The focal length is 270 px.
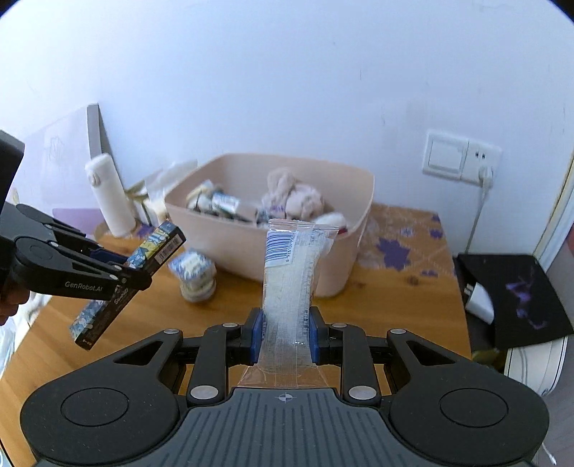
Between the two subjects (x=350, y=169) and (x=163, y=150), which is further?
(x=163, y=150)

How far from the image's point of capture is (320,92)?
1.373 ft

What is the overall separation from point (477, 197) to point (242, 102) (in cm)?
50.7

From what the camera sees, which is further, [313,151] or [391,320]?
[313,151]

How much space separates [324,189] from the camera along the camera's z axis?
1.464 ft

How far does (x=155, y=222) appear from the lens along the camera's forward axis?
49.5 centimetres

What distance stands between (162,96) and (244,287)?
1.587 ft

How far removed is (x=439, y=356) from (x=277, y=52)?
51.2 cm

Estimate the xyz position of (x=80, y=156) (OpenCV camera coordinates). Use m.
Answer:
(-0.633, -0.286, 0.573)

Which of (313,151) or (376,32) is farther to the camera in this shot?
(313,151)

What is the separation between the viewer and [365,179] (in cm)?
40.2

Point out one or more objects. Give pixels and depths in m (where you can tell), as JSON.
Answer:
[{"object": "bin", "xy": [344, 259], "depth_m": 0.314}, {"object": "barcode", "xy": [279, 246]}]

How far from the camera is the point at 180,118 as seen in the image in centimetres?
51.8

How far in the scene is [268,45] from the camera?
1.250ft

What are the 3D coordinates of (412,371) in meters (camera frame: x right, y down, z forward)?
(0.033, 0.032, 0.062)

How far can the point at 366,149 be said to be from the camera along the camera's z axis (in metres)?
0.461

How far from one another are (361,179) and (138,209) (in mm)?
450

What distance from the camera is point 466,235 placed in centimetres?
48.9
